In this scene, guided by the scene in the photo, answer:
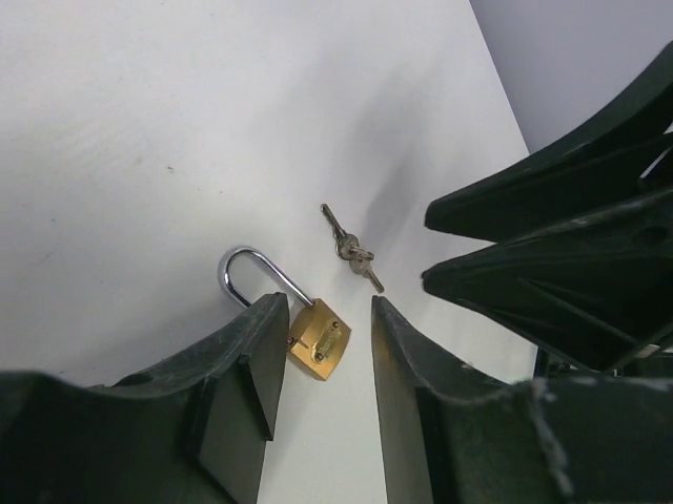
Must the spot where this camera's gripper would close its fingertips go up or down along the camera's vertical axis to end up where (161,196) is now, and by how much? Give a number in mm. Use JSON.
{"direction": "up", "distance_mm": 38}

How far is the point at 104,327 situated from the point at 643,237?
0.18 metres

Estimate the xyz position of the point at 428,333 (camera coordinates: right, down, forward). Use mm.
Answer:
(60, 53, 282)

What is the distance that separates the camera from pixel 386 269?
0.25m

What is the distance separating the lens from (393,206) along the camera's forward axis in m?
0.27

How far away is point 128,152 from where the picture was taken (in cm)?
14.6

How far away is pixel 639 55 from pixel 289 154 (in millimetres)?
459

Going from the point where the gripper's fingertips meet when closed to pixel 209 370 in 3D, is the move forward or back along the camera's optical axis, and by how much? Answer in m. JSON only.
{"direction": "back", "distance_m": 0.071}

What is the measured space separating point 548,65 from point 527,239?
444 mm

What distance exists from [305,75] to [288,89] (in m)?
0.02

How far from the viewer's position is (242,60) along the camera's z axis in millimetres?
189

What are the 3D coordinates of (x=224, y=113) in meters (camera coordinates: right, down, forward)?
(-0.051, -0.062, 0.178)

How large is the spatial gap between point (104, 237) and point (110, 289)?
1.7 centimetres

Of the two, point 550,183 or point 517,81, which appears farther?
point 517,81

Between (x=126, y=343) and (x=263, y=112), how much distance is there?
0.12m

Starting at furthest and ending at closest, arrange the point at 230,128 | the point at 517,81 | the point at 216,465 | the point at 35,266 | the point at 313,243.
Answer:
the point at 517,81 → the point at 313,243 → the point at 230,128 → the point at 35,266 → the point at 216,465

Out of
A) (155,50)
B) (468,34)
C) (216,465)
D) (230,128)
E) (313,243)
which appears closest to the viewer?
(216,465)

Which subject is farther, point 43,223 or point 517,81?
point 517,81

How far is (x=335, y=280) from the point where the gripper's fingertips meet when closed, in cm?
6.9

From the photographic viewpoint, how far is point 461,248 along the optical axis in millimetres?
335

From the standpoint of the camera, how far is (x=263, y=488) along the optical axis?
171 mm

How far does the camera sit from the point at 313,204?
0.699 ft

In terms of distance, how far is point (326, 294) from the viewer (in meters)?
0.21

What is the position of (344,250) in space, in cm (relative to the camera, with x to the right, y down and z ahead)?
(0.2, -0.3, 22.5)

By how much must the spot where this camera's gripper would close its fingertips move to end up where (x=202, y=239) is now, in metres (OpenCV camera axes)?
(-0.051, -0.023, 0.014)

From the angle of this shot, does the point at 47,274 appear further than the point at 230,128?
No

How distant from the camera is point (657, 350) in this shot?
0.15 meters
